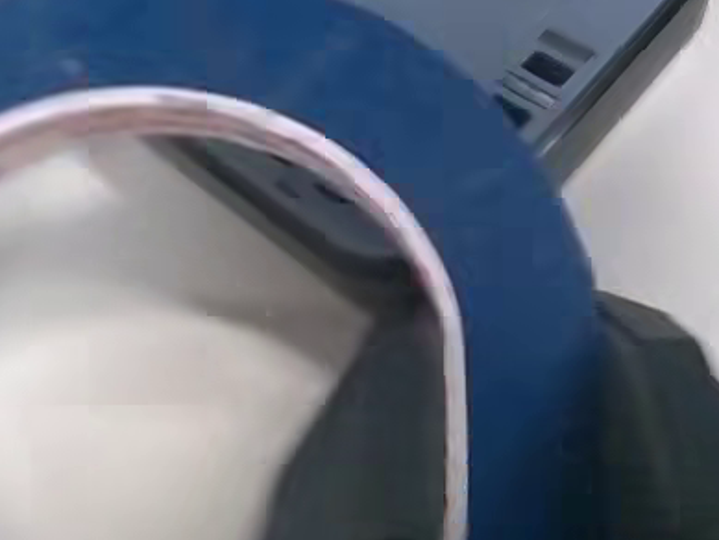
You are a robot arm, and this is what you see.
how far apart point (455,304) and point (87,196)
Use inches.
2.6 inches

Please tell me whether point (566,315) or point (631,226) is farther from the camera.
Point (631,226)

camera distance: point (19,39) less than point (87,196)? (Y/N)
Y

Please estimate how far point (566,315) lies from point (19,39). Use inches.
2.9 inches

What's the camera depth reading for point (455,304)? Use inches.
3.3 inches

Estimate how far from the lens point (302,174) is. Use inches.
4.0 inches

